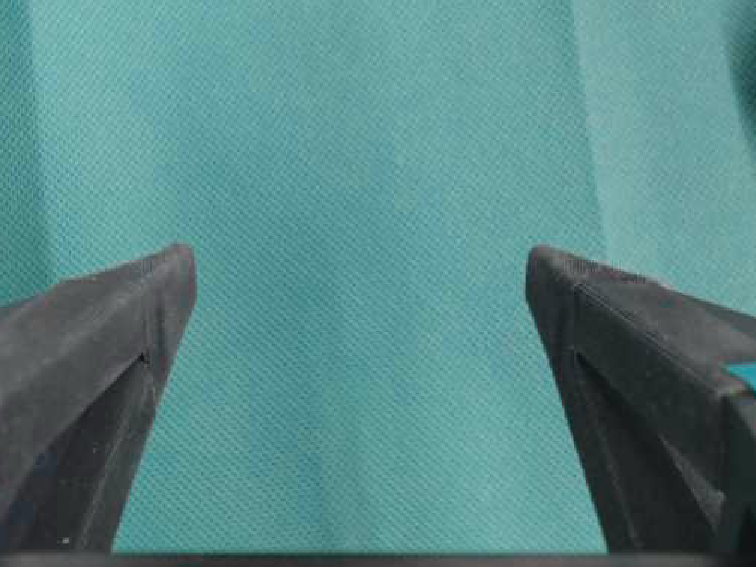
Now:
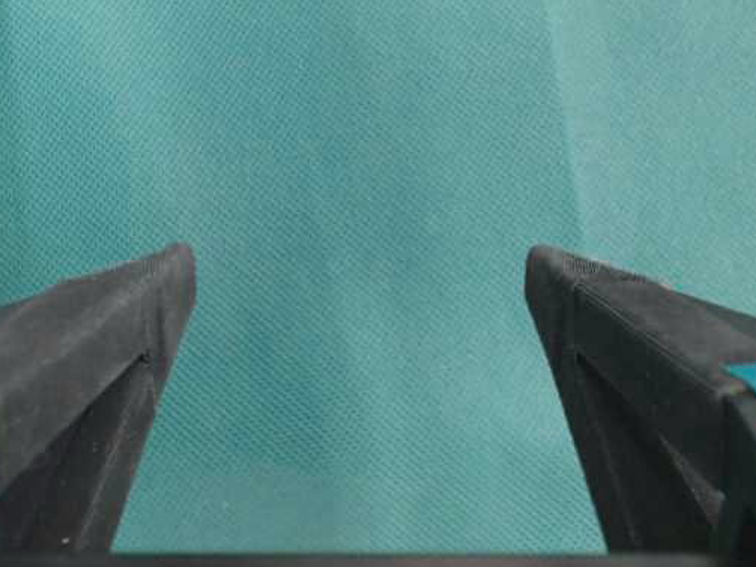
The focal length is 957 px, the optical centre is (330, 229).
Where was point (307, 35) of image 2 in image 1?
[359, 289]
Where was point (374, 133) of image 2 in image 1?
[428, 395]
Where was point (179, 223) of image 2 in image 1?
[223, 486]
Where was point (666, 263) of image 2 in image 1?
hidden
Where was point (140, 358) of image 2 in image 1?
on the gripper
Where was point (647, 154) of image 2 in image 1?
hidden
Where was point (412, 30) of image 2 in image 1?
[468, 288]
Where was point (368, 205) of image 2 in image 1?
[420, 472]
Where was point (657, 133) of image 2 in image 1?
hidden
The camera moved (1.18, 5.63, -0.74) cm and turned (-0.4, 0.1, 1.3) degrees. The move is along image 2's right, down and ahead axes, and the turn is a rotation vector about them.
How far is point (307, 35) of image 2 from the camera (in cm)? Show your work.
Match in image 1: (359, 289)
Lens distortion: small
With the camera's turn undone = (359, 289) rotated by (0.4, -0.1, -1.3) degrees = (359, 282)
Disparity in y = 282 - 35 = 247 px
Pixels from centre = 282 - 229 = 53 px
Depth = (focal length × move down - pixels from centre × move ahead) / disparity = (957 × 5.63 - 53 × (-0.74)) / 247 = (5387.91 - (-39.22)) / 247 = 5427.13 / 247 = 22.0 cm
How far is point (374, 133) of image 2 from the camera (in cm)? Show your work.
Match in image 1: (428, 395)
Lens distortion: small
With the camera's turn undone = (428, 395) rotated by (0.4, -0.1, -1.3) degrees = (430, 386)
Disparity in y = 386 - 133 = 253 px
Pixels from centre = 386 - 229 = 157 px
Depth = (focal length × move down - pixels from centre × move ahead) / disparity = (957 × 5.63 - 157 × (-0.74)) / 253 = (5387.91 - (-116.18)) / 253 = 5504.09 / 253 = 21.8 cm
